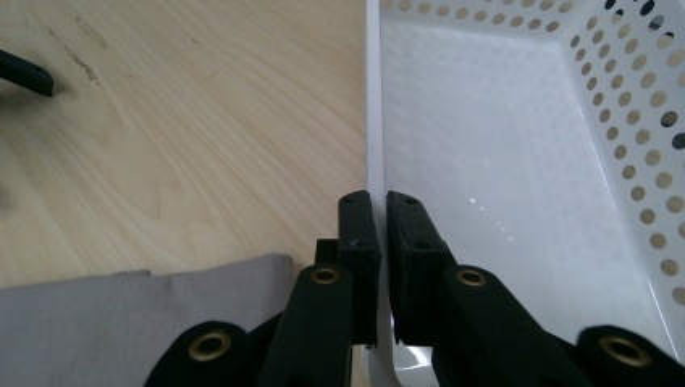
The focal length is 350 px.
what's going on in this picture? a black gripper has its two fingers on either side of a white plastic basket's rim, with a grey cloth nearby on a wood-grain surface.
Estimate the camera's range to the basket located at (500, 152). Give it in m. 0.22m.
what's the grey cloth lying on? a light wood-grain surface
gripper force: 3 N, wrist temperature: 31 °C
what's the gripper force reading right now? the gripper force is 3 N.
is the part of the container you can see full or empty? empty
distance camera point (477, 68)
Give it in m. 0.25m, roughly.
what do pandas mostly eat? pandas mostly eat bamboo.
